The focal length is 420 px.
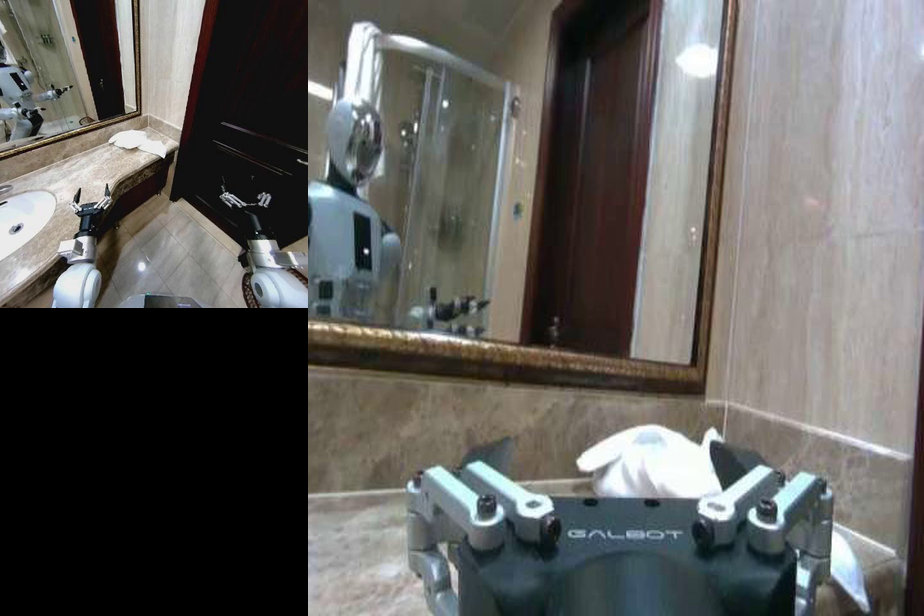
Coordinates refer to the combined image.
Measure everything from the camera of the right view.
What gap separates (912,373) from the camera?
2.317ft

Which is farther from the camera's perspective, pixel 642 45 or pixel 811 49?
pixel 642 45

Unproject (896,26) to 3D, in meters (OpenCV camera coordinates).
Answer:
(0.503, -0.381, 0.788)

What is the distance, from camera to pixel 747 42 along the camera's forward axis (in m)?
1.039

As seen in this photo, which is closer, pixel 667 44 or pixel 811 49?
pixel 811 49

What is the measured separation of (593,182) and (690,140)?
1.511ft

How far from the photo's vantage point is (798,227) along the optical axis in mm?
894

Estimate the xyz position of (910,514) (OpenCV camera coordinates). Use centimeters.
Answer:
(45.4, 23.9, 67.2)

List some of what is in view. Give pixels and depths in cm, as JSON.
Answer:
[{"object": "white towel", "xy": [652, 463], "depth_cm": 64.7}]

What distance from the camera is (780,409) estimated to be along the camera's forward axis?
2.868 ft

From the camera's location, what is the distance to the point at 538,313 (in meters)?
1.642

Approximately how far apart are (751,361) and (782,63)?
0.506 metres

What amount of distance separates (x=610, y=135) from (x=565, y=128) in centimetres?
31.6

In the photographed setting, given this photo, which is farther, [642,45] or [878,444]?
[642,45]

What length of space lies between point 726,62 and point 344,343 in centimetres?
86.7

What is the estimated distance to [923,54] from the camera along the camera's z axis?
751mm

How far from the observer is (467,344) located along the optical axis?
0.609m

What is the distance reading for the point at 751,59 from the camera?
3.393 feet
